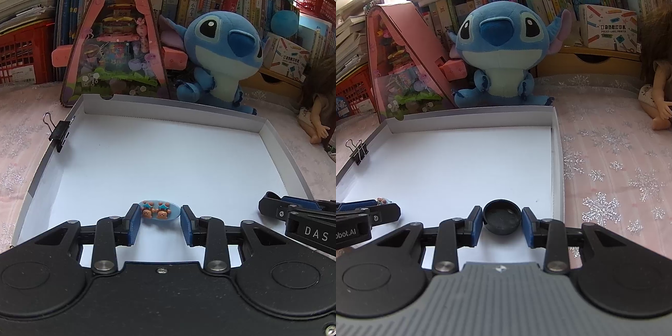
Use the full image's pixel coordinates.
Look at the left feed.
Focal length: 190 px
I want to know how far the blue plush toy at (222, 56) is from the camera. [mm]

250 mm from the camera.

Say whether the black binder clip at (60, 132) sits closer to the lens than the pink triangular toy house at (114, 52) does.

yep

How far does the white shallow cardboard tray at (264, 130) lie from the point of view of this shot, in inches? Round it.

Approximately 12 in.

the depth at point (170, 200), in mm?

That's 193 mm.

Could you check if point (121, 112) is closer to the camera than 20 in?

yep

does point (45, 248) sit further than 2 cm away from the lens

yep

